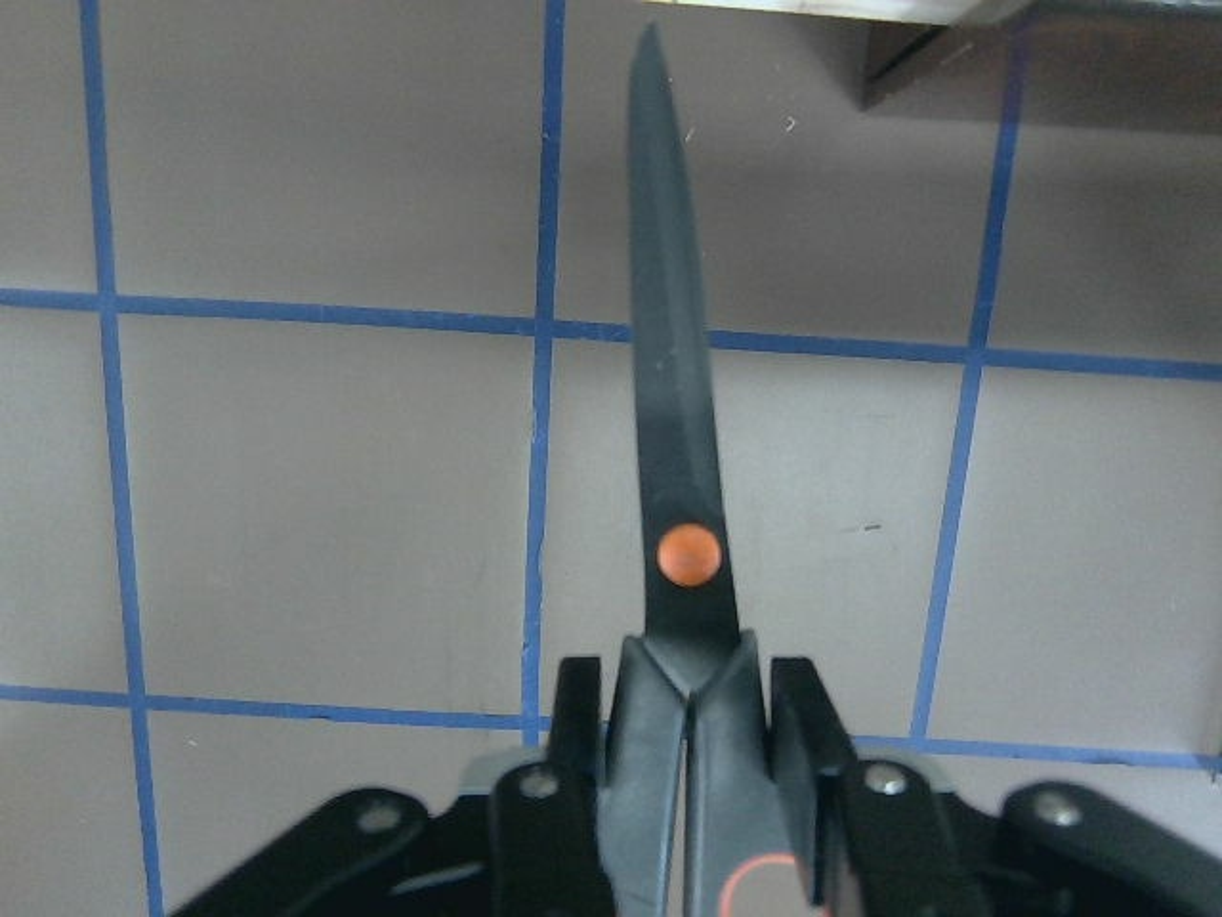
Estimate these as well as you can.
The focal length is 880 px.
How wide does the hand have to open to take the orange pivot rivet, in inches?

0.4 inches

